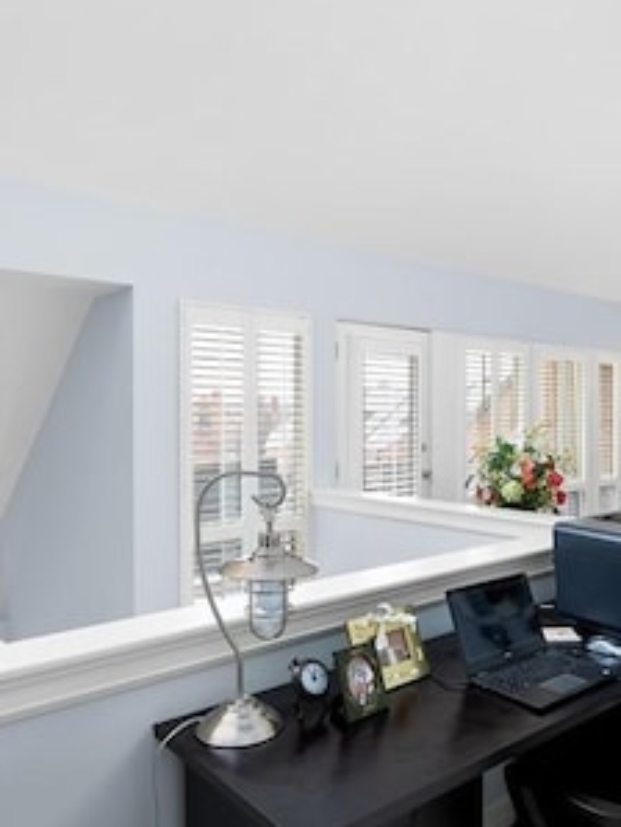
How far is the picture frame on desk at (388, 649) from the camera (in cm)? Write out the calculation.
Edge pixels: (377, 607), (412, 683)
Physical span ~ 20.1 cm
Span in the image = sqrt((412 - 377)**2 + (683 - 607)**2) = 84 px
Focal length ~ 750 px
Depth = focal length * physical span / span in the image = 750 * 20.1 / 84 = 179.5 cm
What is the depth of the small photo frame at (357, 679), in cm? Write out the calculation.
Edge pixels: (356, 645), (364, 720)
Physical span ~ 16.4 cm
Span in the image = sqrt((364 - 356)**2 + (720 - 645)**2) = 75 px
Depth = focal length * physical span / span in the image = 750 * 16.4 / 75 = 164.0 cm
